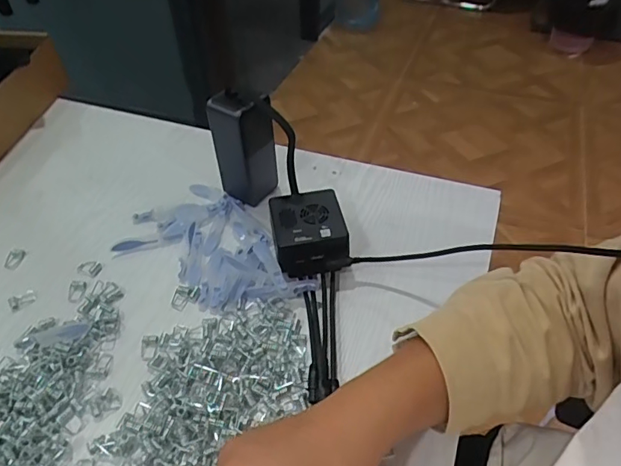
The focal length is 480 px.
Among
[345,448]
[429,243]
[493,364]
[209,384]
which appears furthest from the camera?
[429,243]

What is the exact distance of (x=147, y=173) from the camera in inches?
24.82

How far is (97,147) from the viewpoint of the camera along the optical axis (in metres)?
0.67

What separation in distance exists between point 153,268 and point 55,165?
258 millimetres

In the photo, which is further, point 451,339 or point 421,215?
point 421,215

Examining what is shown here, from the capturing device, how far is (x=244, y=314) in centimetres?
46.0

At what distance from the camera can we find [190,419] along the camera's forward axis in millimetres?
385

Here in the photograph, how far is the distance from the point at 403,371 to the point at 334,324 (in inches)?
4.94

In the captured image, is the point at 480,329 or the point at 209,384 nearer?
the point at 480,329

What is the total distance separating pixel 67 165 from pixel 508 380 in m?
0.59

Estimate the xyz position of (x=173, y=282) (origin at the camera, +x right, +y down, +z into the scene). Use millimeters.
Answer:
(-142, 51, 496)

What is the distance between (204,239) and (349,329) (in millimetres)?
194

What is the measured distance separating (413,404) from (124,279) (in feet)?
1.07

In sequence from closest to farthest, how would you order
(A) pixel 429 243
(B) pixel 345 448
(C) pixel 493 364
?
(B) pixel 345 448, (C) pixel 493 364, (A) pixel 429 243

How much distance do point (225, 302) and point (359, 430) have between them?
0.21 m

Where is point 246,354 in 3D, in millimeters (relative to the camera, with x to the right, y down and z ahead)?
(-57, 109, 427)

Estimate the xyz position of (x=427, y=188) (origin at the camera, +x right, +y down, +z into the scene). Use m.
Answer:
(0.147, -0.055, 0.599)

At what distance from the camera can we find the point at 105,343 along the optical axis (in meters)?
0.45

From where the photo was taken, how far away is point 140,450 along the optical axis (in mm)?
371

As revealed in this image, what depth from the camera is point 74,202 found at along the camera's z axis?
1.959ft

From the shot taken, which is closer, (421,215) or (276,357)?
(276,357)

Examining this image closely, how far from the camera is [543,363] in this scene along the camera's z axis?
361 millimetres

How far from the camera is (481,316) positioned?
374 millimetres
